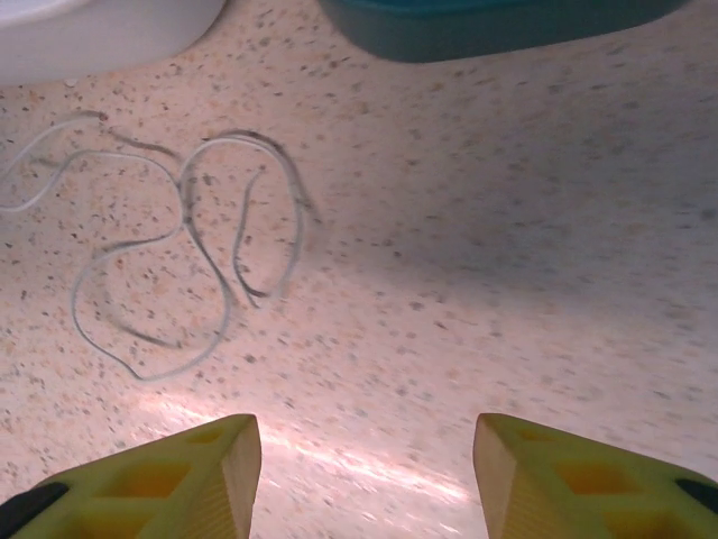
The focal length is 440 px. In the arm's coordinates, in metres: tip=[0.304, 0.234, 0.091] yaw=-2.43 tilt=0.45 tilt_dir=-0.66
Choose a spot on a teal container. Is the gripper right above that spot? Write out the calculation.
Teal container: pixel (402, 30)
Where the gripper would land: (386, 357)
Error right in the image ≈ 0.009 m
Error up in the image ≈ 0.102 m
Image right, in the arm's axes = (cos(yaw), sin(yaw)) = (cos(-2.43), sin(-2.43)) = (-0.757, -0.653)
Image up, in the arm's axes = (-sin(yaw), cos(yaw)) = (0.653, -0.757)
Move = error right · image right + error up · image up = 0.009 · (-0.757, -0.653) + 0.102 · (0.653, -0.757) = (0.060, -0.083) m
Target = tip + move = (0.304, 0.234) + (0.060, -0.083) = (0.364, 0.151) m
Length of the move = √(0.060² + (-0.083)²) = 0.102 m
Lined up (within 0.02 m)? 0.102 ≥ 0.02, so no
